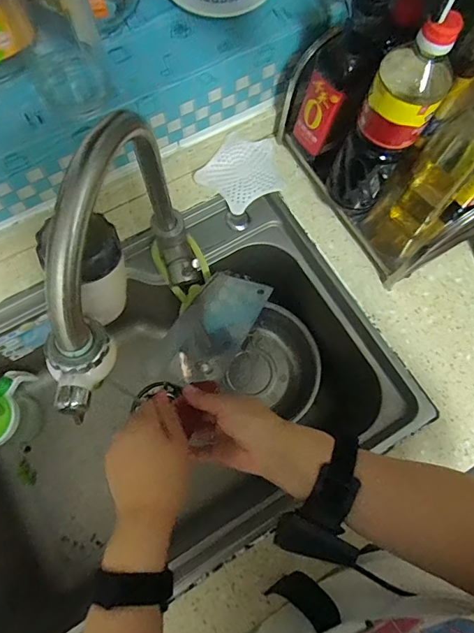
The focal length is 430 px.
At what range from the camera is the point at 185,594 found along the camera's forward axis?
0.505 m

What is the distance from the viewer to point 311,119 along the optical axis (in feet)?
1.905

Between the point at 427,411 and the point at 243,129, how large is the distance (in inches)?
19.24

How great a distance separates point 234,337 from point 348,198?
0.251 metres

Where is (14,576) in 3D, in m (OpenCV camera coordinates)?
(-0.314, 0.365, 0.612)

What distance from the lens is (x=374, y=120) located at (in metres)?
0.485

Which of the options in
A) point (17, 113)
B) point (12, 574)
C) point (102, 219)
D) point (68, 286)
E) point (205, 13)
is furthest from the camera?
point (12, 574)

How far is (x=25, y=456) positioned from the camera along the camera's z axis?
0.732 metres

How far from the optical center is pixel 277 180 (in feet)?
2.220

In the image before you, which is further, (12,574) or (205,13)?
(12,574)

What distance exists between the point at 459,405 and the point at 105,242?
508 millimetres

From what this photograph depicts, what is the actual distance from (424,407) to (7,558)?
0.621m

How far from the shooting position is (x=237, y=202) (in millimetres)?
662

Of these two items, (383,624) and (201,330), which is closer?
(383,624)

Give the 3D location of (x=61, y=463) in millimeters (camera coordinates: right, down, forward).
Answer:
(-300, 251, 741)

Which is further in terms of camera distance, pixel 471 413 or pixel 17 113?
pixel 471 413

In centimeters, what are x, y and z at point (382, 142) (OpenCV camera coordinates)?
(16.8, -20.2, 50.0)

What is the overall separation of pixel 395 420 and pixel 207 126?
489mm

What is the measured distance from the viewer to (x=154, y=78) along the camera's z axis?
53.0 centimetres

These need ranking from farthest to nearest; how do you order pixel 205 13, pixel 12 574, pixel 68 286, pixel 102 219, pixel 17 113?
pixel 12 574 > pixel 205 13 > pixel 17 113 > pixel 102 219 > pixel 68 286

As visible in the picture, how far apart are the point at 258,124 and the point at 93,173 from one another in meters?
0.460

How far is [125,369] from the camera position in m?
0.780

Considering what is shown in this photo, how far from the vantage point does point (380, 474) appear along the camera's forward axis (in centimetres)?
38.0
